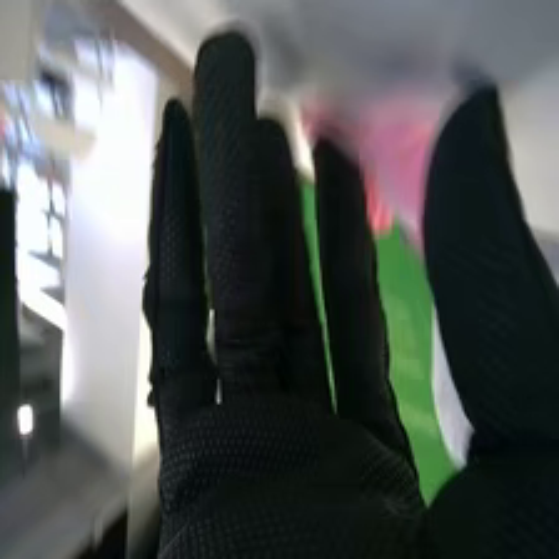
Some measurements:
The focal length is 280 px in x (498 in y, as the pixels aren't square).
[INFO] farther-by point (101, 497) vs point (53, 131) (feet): 1.9
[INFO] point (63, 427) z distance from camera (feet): 10.1
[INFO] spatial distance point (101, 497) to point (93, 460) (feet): 1.4
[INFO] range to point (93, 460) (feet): 9.8
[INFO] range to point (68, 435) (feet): 10.1
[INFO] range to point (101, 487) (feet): 9.1
